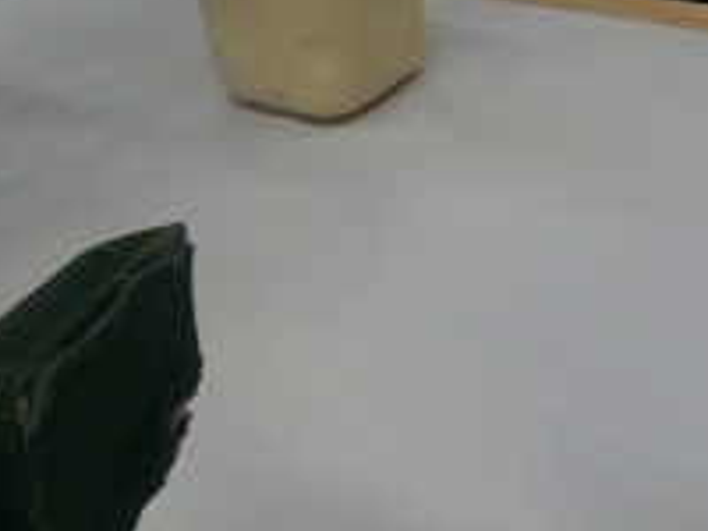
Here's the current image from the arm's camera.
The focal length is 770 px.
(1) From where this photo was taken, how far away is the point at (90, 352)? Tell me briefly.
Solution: Estimated at 7.3 cm.
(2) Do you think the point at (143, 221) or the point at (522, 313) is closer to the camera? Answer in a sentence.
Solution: The point at (522, 313) is closer.
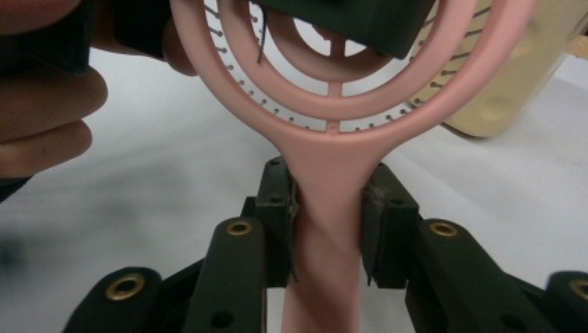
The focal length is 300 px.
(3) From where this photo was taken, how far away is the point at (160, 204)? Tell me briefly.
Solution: Estimated at 20.3 cm.
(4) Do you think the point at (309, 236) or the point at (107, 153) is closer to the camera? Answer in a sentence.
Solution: The point at (309, 236) is closer.
